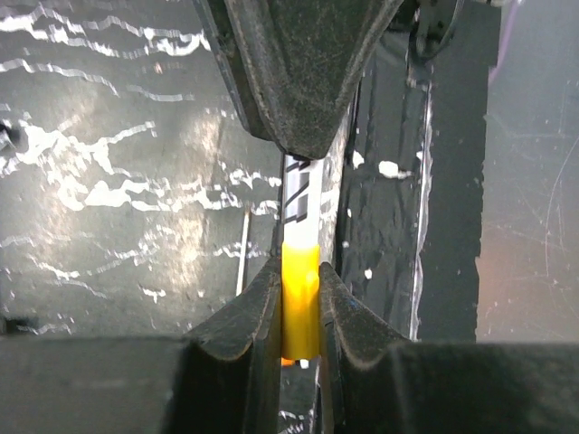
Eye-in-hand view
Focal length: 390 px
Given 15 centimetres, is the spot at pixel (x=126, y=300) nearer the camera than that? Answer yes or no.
no

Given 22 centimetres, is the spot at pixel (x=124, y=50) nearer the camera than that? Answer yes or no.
no

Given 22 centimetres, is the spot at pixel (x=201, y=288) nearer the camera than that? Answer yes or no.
no

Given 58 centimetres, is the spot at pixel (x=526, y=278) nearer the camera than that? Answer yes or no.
yes

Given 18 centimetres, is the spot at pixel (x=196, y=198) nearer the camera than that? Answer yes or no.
no

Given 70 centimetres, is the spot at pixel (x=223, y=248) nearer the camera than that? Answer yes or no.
yes

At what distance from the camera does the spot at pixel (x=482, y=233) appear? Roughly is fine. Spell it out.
thirty-three centimetres

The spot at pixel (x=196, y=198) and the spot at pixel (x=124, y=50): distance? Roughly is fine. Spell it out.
fourteen centimetres

